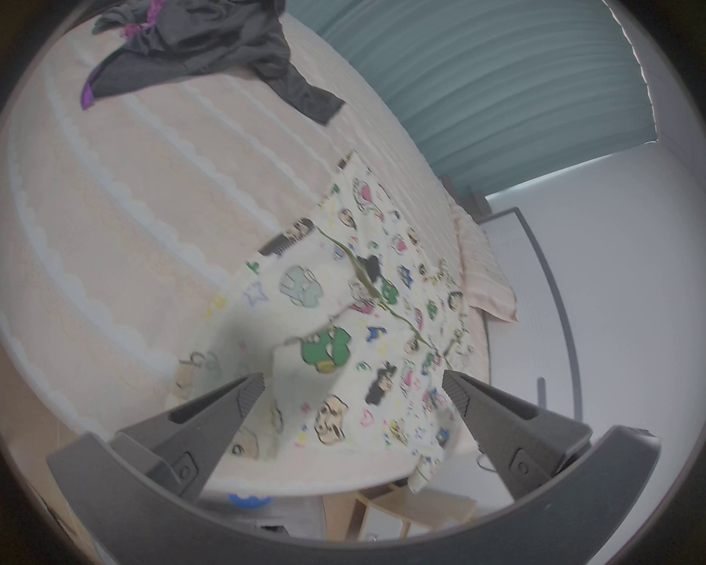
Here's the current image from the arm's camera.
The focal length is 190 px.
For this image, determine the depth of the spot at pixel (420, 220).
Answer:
20.6 inches
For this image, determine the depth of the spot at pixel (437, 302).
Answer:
16.8 inches
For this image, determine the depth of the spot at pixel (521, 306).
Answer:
31.1 inches
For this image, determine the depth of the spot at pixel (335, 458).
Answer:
6.1 inches
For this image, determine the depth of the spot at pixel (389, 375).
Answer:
9.6 inches
